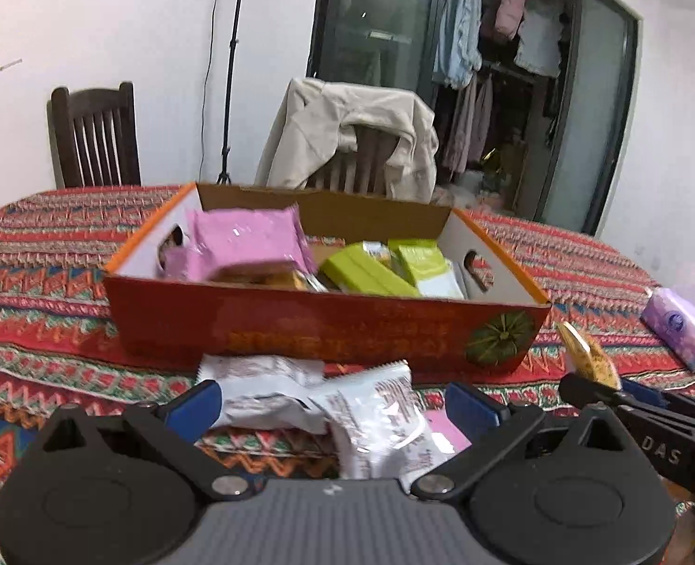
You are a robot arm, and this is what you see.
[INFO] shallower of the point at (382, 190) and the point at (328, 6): point at (382, 190)
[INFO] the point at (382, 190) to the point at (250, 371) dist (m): 1.061
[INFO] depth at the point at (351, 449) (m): 0.158
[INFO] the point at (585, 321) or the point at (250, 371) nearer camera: point at (250, 371)
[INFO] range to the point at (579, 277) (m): 0.494
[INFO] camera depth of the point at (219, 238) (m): 0.242
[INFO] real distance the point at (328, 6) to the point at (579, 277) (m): 1.826
